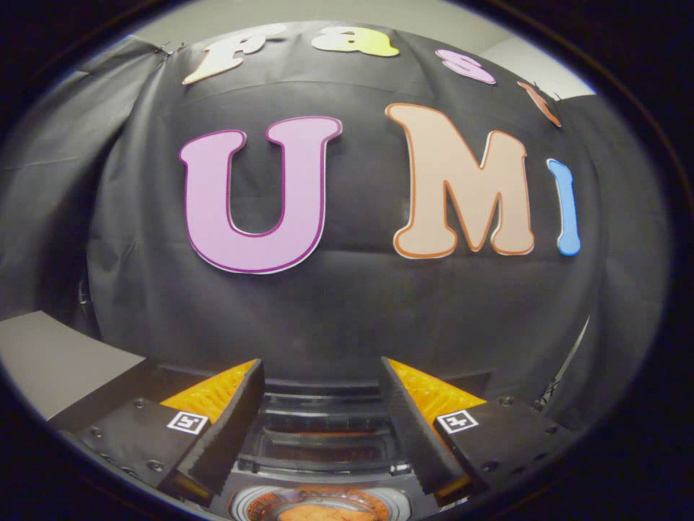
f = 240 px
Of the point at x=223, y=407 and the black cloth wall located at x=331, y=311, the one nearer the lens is the point at x=223, y=407.
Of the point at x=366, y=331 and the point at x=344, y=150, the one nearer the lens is the point at x=344, y=150.
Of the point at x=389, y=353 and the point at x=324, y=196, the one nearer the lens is the point at x=324, y=196.
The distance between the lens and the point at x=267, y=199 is 34.4 cm.
